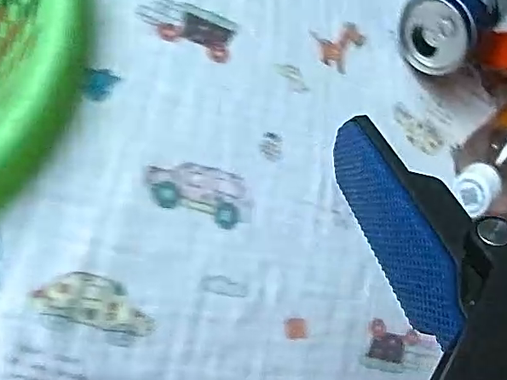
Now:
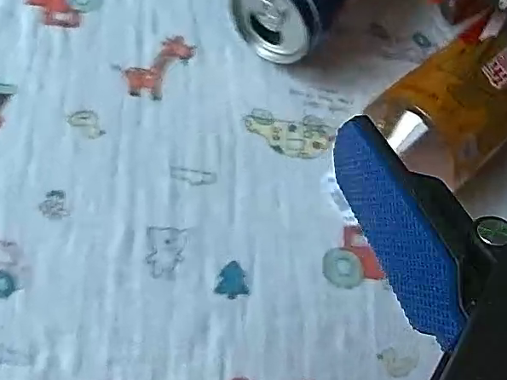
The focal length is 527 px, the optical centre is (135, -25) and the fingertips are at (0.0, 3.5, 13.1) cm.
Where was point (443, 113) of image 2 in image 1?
out of view
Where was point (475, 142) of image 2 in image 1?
out of view
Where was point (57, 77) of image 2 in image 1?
[270, 28]
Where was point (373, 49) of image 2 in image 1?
[466, 85]
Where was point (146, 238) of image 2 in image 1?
[332, 190]
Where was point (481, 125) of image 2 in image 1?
out of view
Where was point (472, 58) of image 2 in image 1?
out of view
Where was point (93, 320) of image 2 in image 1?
[294, 257]
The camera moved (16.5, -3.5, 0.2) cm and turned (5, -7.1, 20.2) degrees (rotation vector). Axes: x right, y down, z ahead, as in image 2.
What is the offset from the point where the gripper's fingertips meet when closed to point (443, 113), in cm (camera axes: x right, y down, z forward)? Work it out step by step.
In image 1: out of view, so can't triangulate
Depth: about 20.1 cm
Right of the camera: about 13.8 cm
Down from the camera: about 6.2 cm
Offset = (right, down, depth) - fingertips = (13.8, 6.2, 20.1) - (0.0, 3.5, 13.1) = (13.8, 2.7, 7.0) cm
Is that point where the fingertips would close? no
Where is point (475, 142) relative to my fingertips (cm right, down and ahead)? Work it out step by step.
In image 1: out of view, so can't triangulate
Depth: about 19.7 cm
Right of the camera: about 15.7 cm
Down from the camera: about 7.7 cm
Offset = (right, down, depth) - fingertips = (15.7, 7.7, 19.7) - (0.0, 3.5, 13.1) = (15.7, 4.2, 6.6) cm
Is that point where the fingertips would close? no
